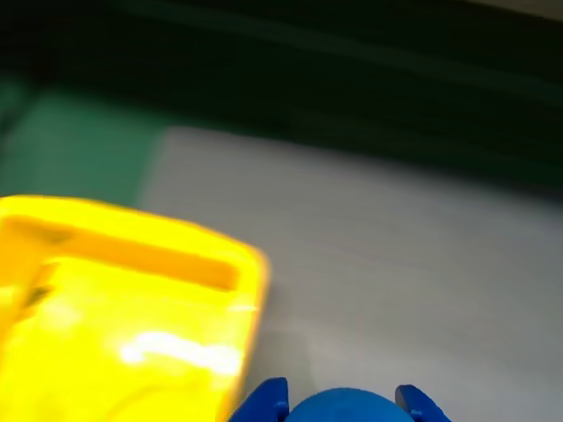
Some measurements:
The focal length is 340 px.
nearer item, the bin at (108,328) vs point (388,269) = The bin at (108,328).
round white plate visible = No.
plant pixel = No plant visible.
